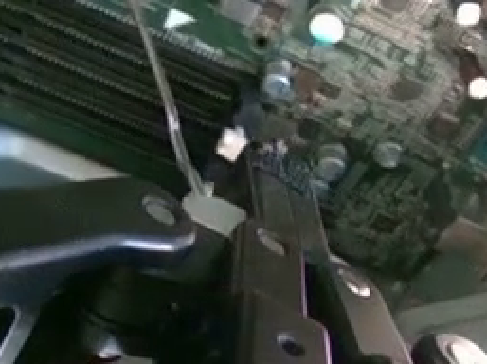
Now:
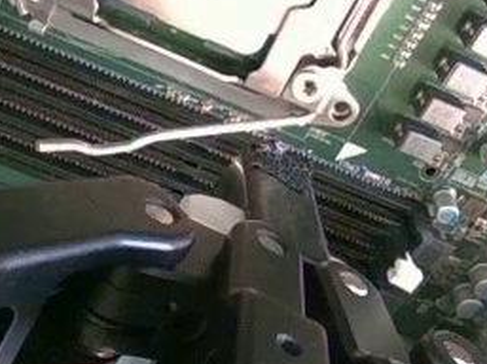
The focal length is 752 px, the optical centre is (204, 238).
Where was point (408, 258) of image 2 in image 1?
[238, 130]
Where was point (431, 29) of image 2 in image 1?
out of view
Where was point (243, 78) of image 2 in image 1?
out of view
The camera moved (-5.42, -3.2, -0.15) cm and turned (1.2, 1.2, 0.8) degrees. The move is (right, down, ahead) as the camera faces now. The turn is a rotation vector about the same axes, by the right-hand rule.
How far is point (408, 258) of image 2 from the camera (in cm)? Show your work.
In image 1: (238, 130)
Lens distortion: small
With the camera's turn undone = (238, 130) rotated by (-1.2, -1.2, -0.8) degrees = (221, 146)
Shift in x = 221 - 408 = -187 px
Pixels from centre = 221 - 204 = 17 px
Depth = (focal length · move right - pixels from centre · move ahead) / shift = (752 · (-5.42) - 17 · (-0.15)) / (-187) = (-4075.84 - (-2.55)) / (-187) = -4073.29 / (-187) = 21.8 cm
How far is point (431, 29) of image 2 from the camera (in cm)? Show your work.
In image 1: out of view, so can't triangulate
Estimated depth ≈ 18.8 cm
